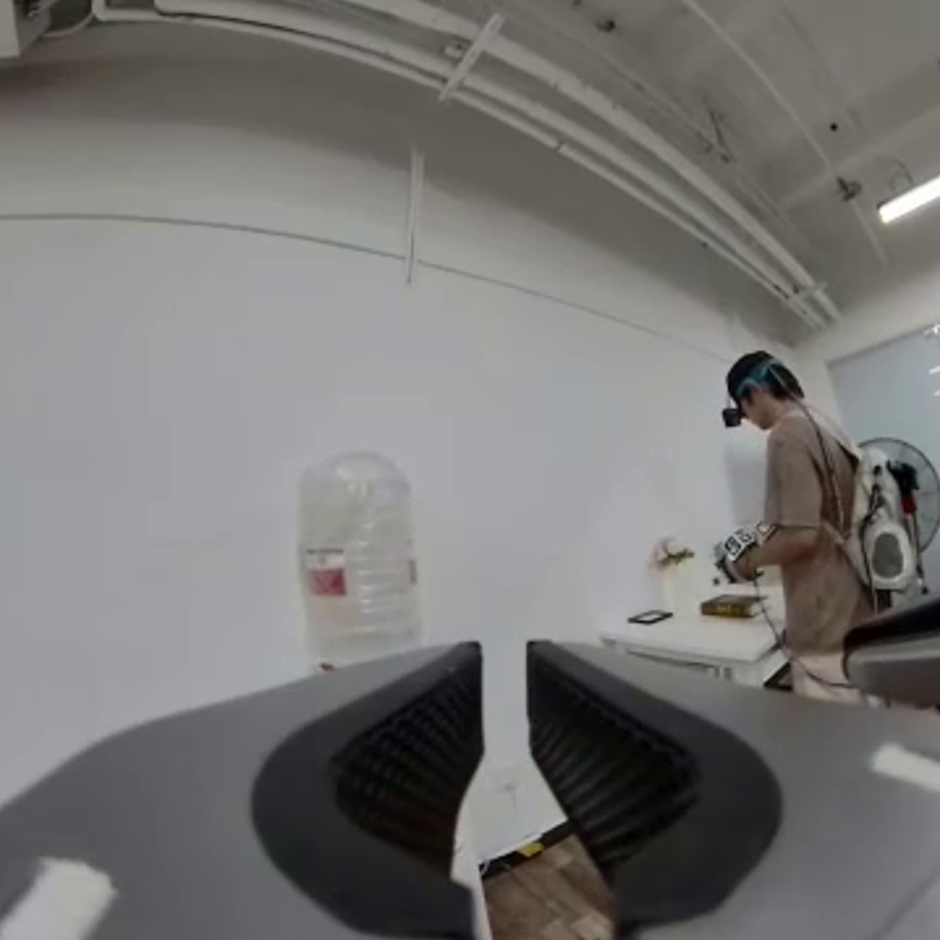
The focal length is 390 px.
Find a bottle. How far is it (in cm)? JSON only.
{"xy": [362, 561], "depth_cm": 76.2}
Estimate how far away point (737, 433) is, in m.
2.235
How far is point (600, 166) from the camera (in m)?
1.498
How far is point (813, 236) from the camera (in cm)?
270.3
